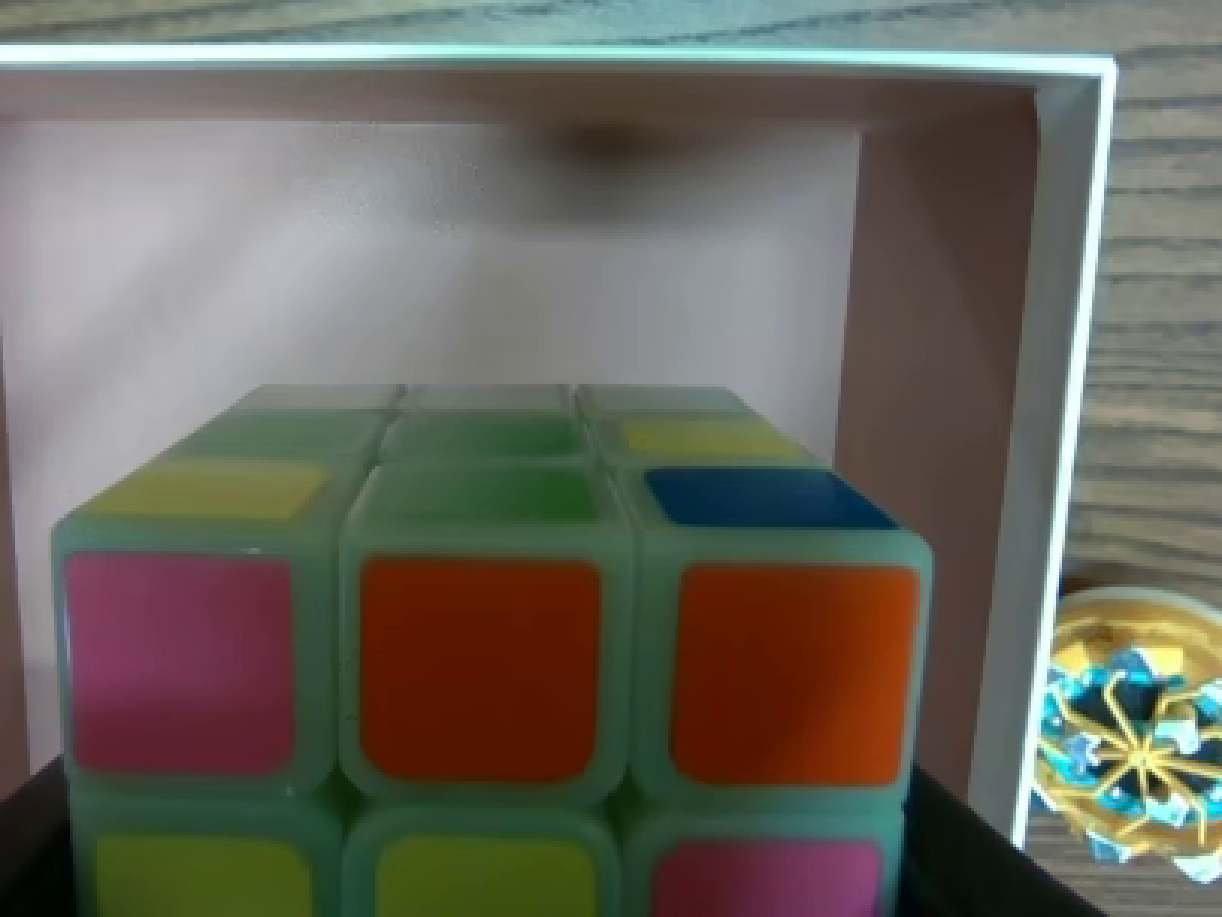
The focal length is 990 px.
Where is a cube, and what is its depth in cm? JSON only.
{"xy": [488, 546], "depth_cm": 6.1}
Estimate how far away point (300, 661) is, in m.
0.06
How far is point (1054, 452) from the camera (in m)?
0.12
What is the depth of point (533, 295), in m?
0.21
